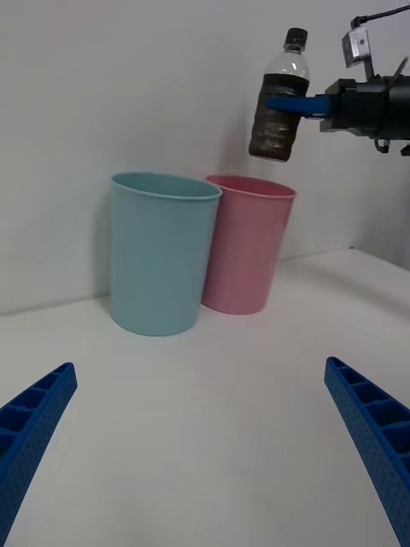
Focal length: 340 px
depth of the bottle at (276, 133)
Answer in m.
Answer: 0.465m
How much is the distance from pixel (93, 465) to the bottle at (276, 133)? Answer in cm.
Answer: 45.0cm
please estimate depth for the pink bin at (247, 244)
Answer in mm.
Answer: 525mm
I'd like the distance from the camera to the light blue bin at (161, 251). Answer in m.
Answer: 0.435m
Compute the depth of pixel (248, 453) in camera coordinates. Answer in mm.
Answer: 329mm
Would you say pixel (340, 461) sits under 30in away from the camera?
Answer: Yes
